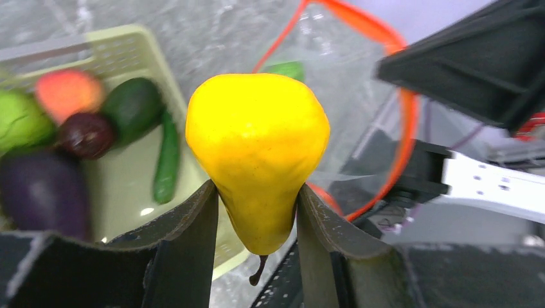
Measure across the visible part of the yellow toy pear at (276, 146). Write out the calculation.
True size: about 5.2 cm
Opposite edges: (212, 181), (327, 119)
Apparent size = sqrt((327 - 212)^2 + (181 - 119)^2) = 131 px
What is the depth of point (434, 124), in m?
0.571
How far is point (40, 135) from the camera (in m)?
0.295
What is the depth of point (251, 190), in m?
0.113
